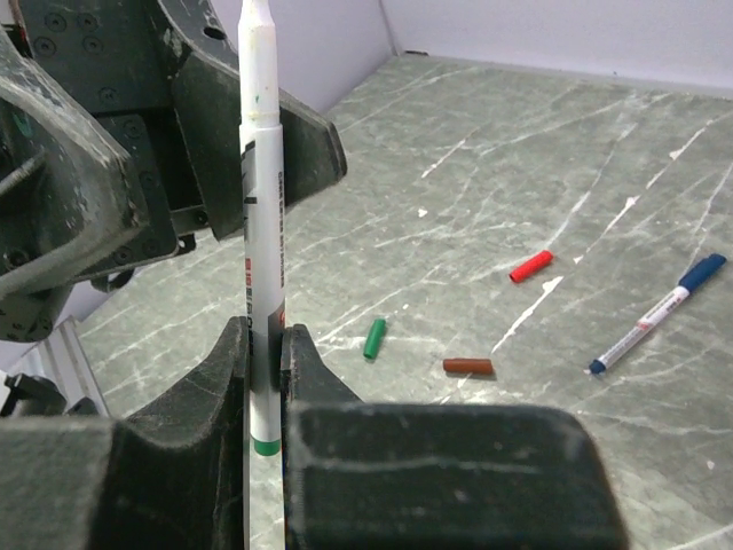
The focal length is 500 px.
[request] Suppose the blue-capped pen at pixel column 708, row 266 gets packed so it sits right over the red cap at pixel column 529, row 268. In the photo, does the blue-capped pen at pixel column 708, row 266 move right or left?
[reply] left
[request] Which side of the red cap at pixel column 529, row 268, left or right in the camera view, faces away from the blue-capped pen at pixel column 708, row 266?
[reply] left
